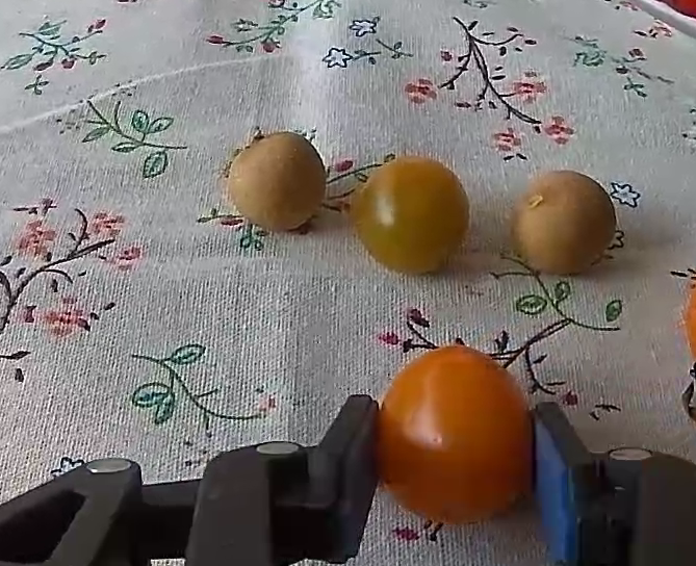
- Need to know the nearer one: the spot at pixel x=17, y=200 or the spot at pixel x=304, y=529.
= spot at pixel x=304, y=529
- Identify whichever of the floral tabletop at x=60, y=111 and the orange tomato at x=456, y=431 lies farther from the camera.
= floral tabletop
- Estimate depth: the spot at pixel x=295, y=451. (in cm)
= 11.0
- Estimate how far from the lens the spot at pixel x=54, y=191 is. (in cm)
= 20.9
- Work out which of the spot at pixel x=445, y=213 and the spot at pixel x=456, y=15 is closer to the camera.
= spot at pixel x=445, y=213
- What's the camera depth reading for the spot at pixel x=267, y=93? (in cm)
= 23.6
